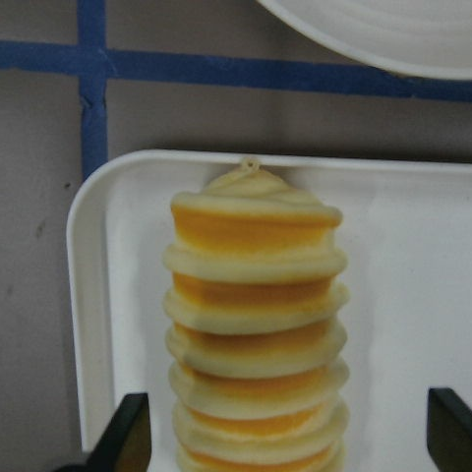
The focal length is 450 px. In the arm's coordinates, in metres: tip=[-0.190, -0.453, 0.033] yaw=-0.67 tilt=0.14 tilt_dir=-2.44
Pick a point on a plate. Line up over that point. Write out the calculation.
Plate: pixel (453, 275)
Spot straight below the gripper: (286, 403)
Offset right in the picture ≈ 0.068 m
Offset up in the picture ≈ 0.036 m
Picture right, in the arm's axes = (cos(yaw), sin(yaw)) = (cos(-0.67), sin(-0.67)) = (0.784, -0.621)
Picture up, in the arm's axes = (-sin(yaw), cos(yaw)) = (0.621, 0.784)
Move = offset right × picture right + offset up × picture up = 0.068 × (0.784, -0.621) + 0.036 × (0.621, 0.784) = (0.076, -0.014) m
New position = tip + move = (-0.190, -0.453) + (0.076, -0.014) = (-0.114, -0.467) m
Distance to move = √(0.076² + (-0.014)²) = 0.077 m
Lined up before the move (within 0.02 m)? 0.077 ≥ 0.02, so no
